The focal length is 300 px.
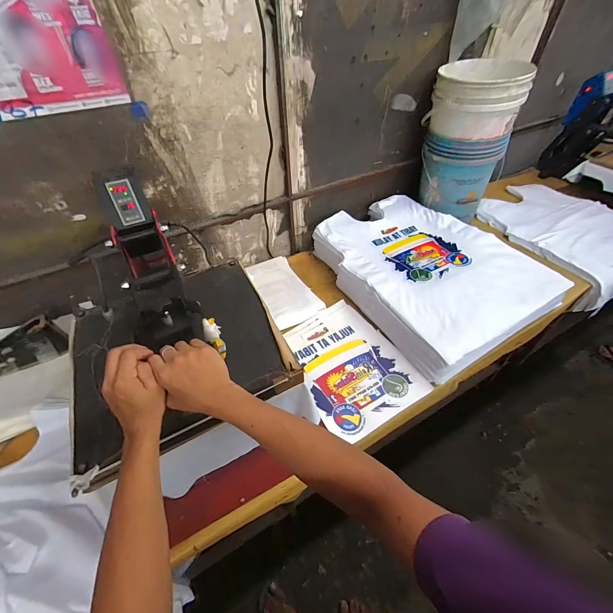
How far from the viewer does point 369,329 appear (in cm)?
97.8

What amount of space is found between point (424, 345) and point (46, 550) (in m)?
0.938

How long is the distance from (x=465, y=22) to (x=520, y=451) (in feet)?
5.832

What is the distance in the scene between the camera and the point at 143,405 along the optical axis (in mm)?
390

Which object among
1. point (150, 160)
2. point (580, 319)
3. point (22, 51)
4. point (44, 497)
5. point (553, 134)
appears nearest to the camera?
point (22, 51)

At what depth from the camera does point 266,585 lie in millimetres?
1105

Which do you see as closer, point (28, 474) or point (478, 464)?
point (28, 474)

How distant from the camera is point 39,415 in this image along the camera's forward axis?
75.2cm

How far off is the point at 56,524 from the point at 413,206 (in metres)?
1.496

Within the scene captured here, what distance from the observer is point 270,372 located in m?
0.541

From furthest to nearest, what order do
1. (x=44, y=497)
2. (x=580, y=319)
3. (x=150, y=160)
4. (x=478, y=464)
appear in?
(x=478, y=464) → (x=580, y=319) → (x=150, y=160) → (x=44, y=497)

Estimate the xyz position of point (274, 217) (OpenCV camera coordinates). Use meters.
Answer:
(-0.123, -0.348, 1.153)

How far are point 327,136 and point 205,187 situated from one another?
1.715 feet

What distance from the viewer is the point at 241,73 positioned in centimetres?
81.5

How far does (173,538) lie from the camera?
607 mm

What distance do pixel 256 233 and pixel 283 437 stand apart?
912mm

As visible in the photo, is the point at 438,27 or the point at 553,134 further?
the point at 553,134

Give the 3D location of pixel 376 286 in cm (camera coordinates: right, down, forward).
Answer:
(21.9, -6.3, 93.3)

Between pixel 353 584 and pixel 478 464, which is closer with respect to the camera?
pixel 353 584

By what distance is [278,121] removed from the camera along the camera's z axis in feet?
3.081

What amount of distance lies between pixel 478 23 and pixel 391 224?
734 millimetres

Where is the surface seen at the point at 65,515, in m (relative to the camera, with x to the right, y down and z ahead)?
(-0.510, 0.443, 0.626)

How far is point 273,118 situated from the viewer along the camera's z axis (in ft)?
3.029
